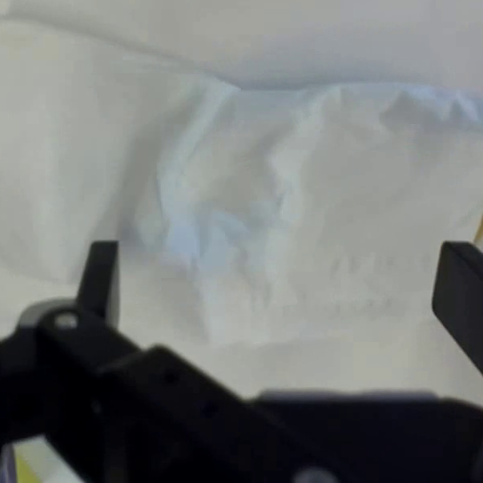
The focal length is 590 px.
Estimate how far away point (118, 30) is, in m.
0.186
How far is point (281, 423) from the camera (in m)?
0.080
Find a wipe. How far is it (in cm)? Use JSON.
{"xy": [294, 193], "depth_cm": 21.5}
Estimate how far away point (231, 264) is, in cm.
21.6
